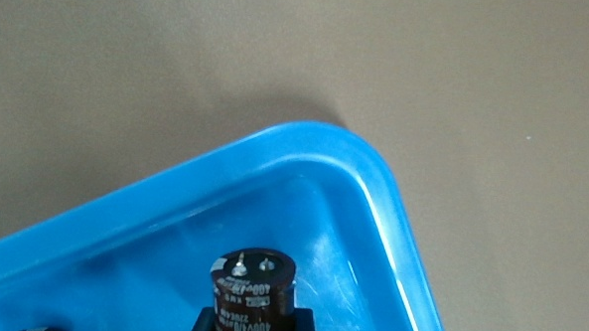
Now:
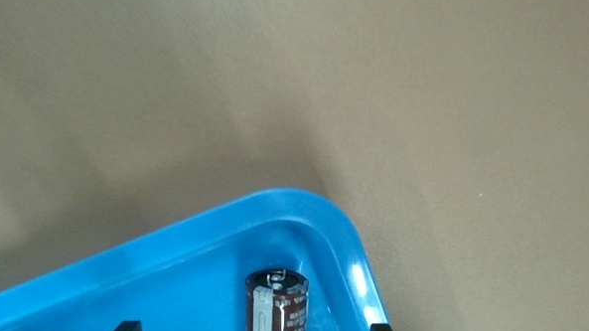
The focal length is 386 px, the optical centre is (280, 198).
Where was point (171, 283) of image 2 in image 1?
[170, 246]
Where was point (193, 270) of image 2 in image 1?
[195, 230]
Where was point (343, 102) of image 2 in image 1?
[371, 26]
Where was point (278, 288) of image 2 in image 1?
moved
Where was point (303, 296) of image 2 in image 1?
moved
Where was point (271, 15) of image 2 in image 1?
out of view
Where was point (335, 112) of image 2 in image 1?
[361, 38]
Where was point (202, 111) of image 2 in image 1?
[202, 37]
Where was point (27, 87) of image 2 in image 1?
out of view
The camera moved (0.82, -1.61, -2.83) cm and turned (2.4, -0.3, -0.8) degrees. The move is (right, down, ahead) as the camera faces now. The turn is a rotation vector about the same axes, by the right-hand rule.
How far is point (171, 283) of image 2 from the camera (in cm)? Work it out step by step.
Same point in image 1: (170, 246)
Lens distortion: small
Corrected for the turn = (170, 246) rotated by (-2.4, 0.3, 0.8) degrees = (171, 261)
Disparity in y = 261 - 283 = -22 px
Pixels from centre = 261 - 198 = 63 px
Depth = (focal length * move down - pixels from centre * move ahead) / disparity = (386 * (-1.61) - 63 * (-2.83)) / (-22) = (-621.46 - (-178.29)) / (-22) = -443.17 / (-22) = 20.1 cm
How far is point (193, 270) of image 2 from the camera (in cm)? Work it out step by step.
Same point in image 1: (195, 230)
Lens distortion: small
Corrected for the turn = (195, 230) rotated by (-2.4, 0.3, 0.8) degrees = (196, 245)
Disparity in y = 245 - 270 = -25 px
Pixels from centre = 245 - 198 = 47 px
Depth = (focal length * move down - pixels from centre * move ahead) / disparity = (386 * (-1.61) - 47 * (-2.83)) / (-25) = (-621.46 - (-133.01)) / (-25) = -488.45 / (-25) = 19.5 cm
